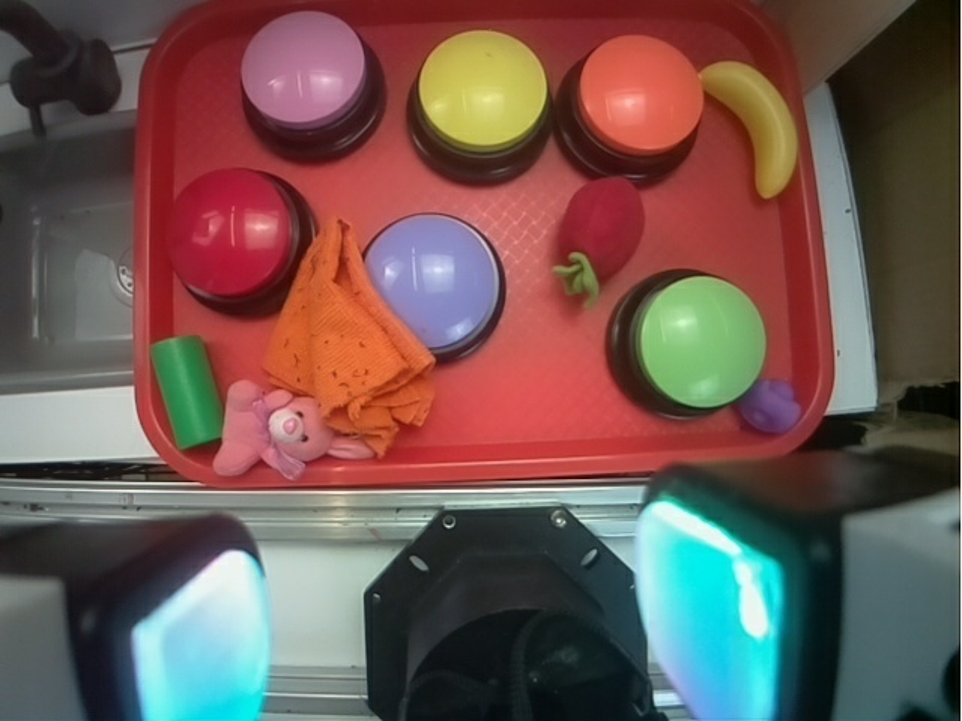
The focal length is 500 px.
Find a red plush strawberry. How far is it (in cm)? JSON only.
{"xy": [602, 220], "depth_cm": 25.7}
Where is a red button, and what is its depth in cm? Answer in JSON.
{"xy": [232, 233], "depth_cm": 26.6}
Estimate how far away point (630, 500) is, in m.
0.28
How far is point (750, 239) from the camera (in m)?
0.30
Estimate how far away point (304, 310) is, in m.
0.27
